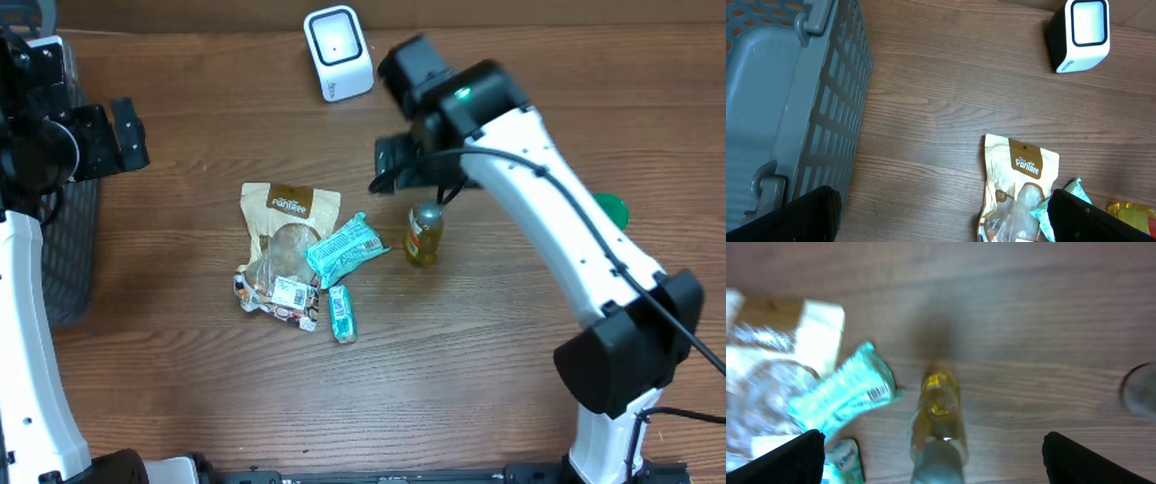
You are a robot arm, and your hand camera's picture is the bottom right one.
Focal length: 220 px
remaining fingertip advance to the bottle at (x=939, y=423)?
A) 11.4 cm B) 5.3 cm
B
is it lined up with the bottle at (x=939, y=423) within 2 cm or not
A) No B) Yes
A
